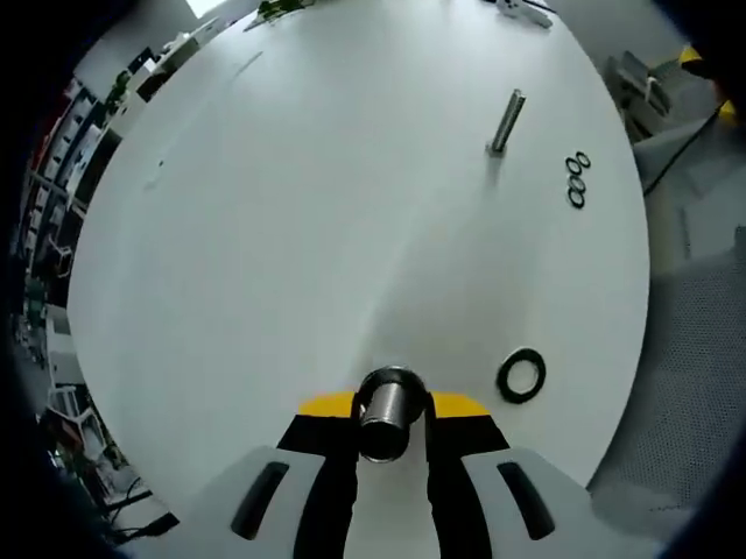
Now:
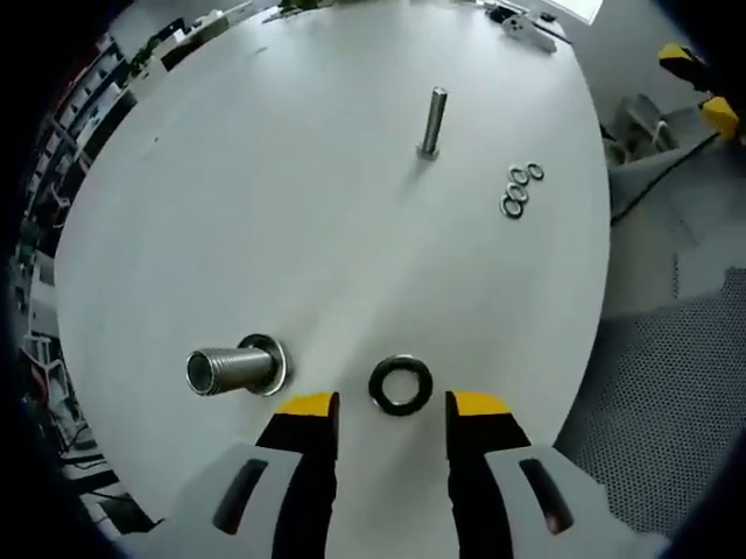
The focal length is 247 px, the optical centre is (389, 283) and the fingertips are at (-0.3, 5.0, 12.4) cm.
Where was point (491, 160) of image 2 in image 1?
[545, 149]
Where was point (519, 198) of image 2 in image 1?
[578, 188]
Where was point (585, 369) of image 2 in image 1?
[642, 341]
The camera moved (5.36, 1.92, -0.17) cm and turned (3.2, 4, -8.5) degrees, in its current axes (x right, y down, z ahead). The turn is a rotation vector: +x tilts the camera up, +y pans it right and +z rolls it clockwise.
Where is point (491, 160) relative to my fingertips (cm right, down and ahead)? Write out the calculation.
Same point in image 1: (545, 149)
Lens distortion: too large to triangulate
Estimated depth ≈ 17.2 cm
Right of the camera ≈ 8.3 cm
Down from the camera ≈ -10.1 cm
Offset = (right, down, depth) − fingertips = (8.3, -10.1, 17.2) − (-0.3, 5.0, 12.4) = (8.6, -15.1, 4.8) cm
Between the fingers? no
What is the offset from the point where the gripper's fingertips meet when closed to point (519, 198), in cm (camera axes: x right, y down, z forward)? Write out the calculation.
Same point in image 1: (578, 188)
Lens distortion: too large to triangulate
Estimated depth ≈ 16.3 cm
Right of the camera ≈ 10.0 cm
Down from the camera ≈ -6.5 cm
Offset = (right, down, depth) − fingertips = (10.0, -6.5, 16.3) − (-0.3, 5.0, 12.4) = (10.3, -11.5, 3.9) cm
Between the fingers? no
